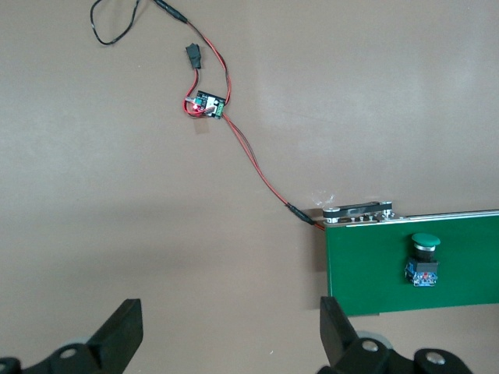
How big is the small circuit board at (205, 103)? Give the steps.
True span ≈ 4.9 cm
Endpoints: (194, 100), (222, 109)
Span in pixels = √((222 - 194)² + (109 - 100)²) = 29 px
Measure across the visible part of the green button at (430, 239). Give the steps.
True span ≈ 4.1 cm
Endpoints: (413, 239), (440, 239)
Span in pixels = 440 - 413 = 27 px
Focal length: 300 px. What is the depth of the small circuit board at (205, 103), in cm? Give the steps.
Distance = focal length × true span / span in pixels = 300 × 4.9 / 29 = 50.7 cm
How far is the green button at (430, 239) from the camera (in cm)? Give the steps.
Distance = focal length × true span / span in pixels = 300 × 4.1 / 27 = 45.6 cm
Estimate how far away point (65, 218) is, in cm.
52.7
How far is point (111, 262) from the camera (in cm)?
53.8
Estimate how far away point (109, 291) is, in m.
0.54
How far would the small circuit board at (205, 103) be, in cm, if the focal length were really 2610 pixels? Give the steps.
Distance = focal length × true span / span in pixels = 2610 × 4.9 / 29 = 441.0 cm
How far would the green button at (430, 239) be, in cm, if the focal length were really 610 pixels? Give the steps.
Distance = focal length × true span / span in pixels = 610 × 4.1 / 27 = 92.6 cm
